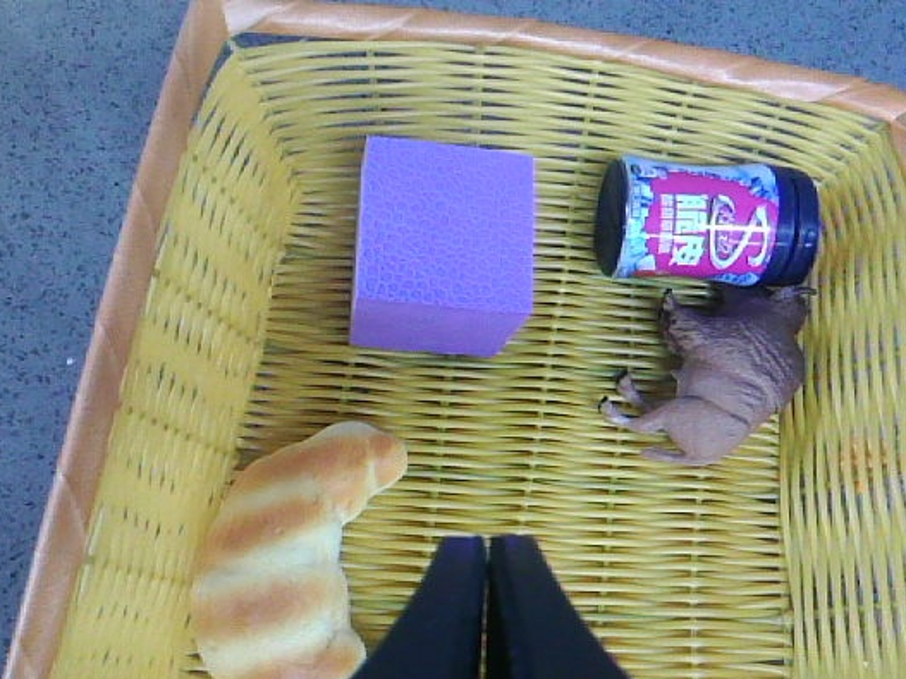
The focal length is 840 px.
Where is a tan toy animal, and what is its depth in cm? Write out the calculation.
Position in the image: (741, 370)
Endpoints: (662, 459), (762, 289)
Size in the image = √((762 − 662)² + (459 − 289)²) = 197 px
Actual size ≈ 8.0 cm
Depth = focal length × actual size / size in the image = 840 × 8.0 / 197 = 34.1 cm
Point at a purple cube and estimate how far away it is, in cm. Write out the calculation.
Position in the image: (444, 258)
Endpoints: (438, 353), (454, 147)
Size in the image = √((454 − 438)² + (353 − 147)²) = 207 px
Actual size ≈ 7.6 cm
Depth = focal length × actual size / size in the image = 840 × 7.6 / 207 = 30.8 cm
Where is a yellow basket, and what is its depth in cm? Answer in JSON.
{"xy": [795, 592], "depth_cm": 32.3}
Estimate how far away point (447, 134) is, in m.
0.340
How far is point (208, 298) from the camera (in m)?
0.299
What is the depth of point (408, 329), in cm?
30.6
